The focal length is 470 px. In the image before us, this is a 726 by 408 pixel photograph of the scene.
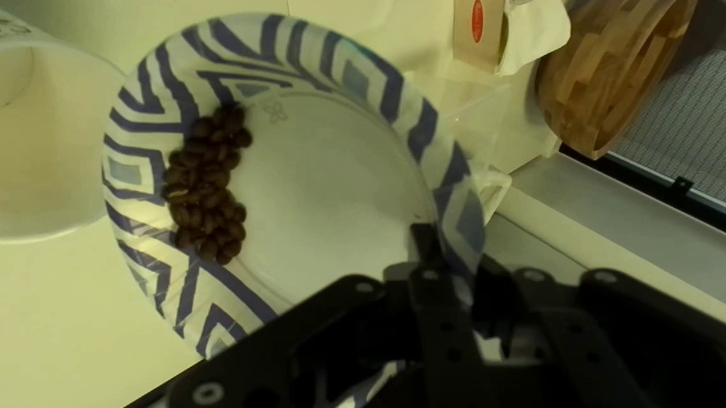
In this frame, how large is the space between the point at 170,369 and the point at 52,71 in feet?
1.208

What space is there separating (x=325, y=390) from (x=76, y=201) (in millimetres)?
176

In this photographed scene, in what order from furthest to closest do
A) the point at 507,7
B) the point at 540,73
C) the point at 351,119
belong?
1. the point at 540,73
2. the point at 507,7
3. the point at 351,119

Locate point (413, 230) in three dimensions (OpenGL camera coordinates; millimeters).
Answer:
(17, -9, -165)

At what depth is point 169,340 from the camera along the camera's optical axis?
1.588ft

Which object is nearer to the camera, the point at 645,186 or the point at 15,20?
the point at 15,20

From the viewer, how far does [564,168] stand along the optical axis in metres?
1.101

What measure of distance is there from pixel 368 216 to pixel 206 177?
6.9cm

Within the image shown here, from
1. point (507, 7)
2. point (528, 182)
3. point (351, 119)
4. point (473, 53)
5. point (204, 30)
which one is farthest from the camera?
point (528, 182)

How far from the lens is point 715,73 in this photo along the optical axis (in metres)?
0.914

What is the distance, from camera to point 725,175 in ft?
3.198

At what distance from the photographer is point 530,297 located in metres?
0.116

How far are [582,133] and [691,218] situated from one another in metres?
0.419

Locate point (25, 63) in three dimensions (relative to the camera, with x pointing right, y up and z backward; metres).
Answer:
(-0.187, 0.078, -0.255)

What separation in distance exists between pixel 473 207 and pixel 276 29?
0.073 metres

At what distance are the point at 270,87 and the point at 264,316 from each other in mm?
103

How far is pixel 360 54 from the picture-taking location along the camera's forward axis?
0.123 m

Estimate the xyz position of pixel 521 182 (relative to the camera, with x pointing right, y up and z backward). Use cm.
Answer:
(34.2, 4.7, -102.8)

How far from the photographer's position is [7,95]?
0.257 m

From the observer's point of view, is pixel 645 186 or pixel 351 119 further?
pixel 645 186

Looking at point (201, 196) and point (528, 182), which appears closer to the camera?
point (201, 196)

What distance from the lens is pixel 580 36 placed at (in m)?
0.722

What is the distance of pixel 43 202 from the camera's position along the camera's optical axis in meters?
0.215
